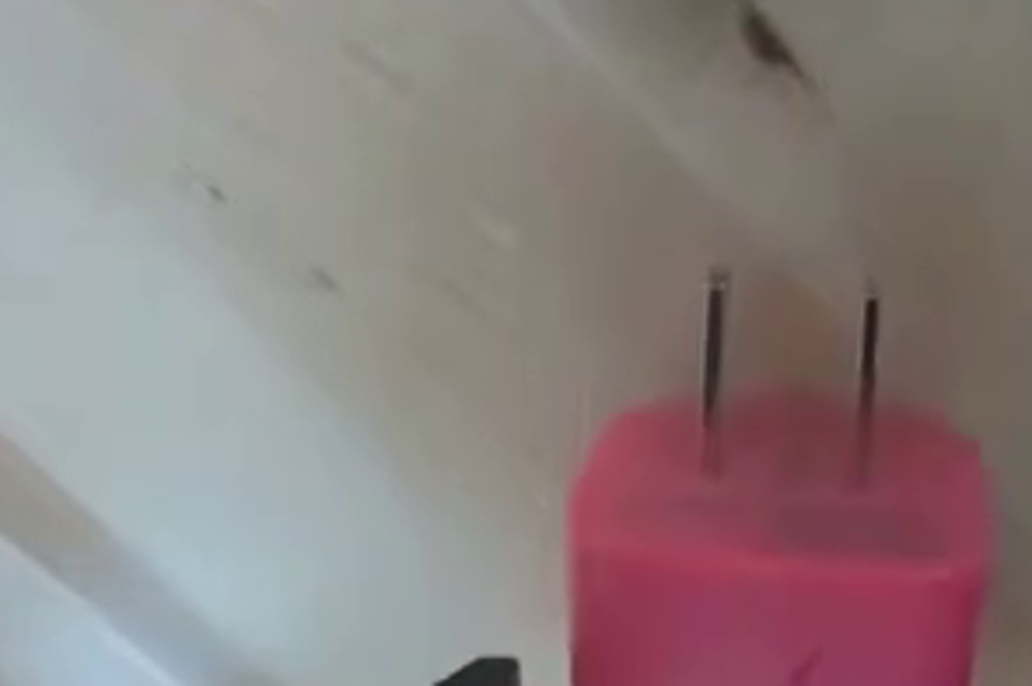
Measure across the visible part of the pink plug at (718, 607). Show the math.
Physical size ≈ 3.2 cm
Endpoints: (572, 583), (973, 649)
Size in pixels = √((973 - 572)² + (649 - 583)²) = 406 px
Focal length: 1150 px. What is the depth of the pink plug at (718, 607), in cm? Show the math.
Distance from the camera = focal length · physical size / size in pixels = 1150 · 3.2 / 406 = 9.1 cm
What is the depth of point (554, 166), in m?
0.107
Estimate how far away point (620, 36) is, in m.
0.101
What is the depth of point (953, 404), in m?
0.110
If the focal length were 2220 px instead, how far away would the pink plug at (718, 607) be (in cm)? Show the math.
Distance from the camera = focal length · physical size / size in pixels = 2220 · 3.2 / 406 = 17.5 cm
